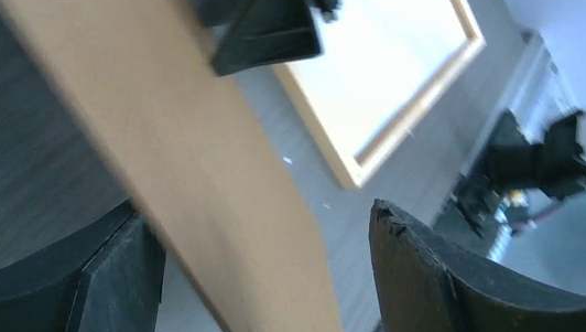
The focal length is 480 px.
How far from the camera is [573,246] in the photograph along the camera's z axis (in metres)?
0.786

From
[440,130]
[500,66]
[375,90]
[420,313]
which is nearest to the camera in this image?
[420,313]

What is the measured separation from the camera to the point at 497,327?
2.59 inches

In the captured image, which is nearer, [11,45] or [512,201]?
[11,45]

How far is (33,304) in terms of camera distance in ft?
0.210

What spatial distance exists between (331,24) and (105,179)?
0.924ft

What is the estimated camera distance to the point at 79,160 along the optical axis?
0.323 meters

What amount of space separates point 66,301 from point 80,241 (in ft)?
0.092

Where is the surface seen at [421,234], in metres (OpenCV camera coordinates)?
(0.029, 0.015, 0.108)

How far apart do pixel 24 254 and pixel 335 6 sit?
0.857 ft

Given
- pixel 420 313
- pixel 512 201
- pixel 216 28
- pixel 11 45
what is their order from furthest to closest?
pixel 512 201, pixel 216 28, pixel 11 45, pixel 420 313

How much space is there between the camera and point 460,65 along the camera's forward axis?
0.611 metres

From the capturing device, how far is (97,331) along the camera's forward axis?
87 millimetres

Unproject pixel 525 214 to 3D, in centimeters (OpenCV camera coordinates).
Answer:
(33.2, 6.9, 68.7)

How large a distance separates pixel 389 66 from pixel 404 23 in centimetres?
7.0

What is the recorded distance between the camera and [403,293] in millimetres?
113

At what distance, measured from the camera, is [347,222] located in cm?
47.7

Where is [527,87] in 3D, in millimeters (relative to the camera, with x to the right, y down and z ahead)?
(372, -125, 757)

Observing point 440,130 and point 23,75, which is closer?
point 23,75

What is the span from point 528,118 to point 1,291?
798 millimetres

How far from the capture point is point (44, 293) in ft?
0.227

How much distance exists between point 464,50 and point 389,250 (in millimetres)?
570

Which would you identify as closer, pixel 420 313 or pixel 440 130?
pixel 420 313
